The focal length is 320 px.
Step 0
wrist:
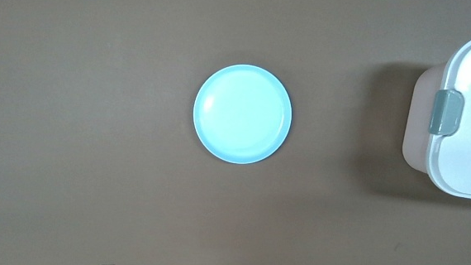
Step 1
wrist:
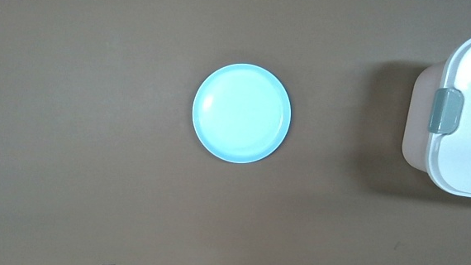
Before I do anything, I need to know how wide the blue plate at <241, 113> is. ~18.9 centimeters
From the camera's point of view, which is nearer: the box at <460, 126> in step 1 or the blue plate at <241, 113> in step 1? the box
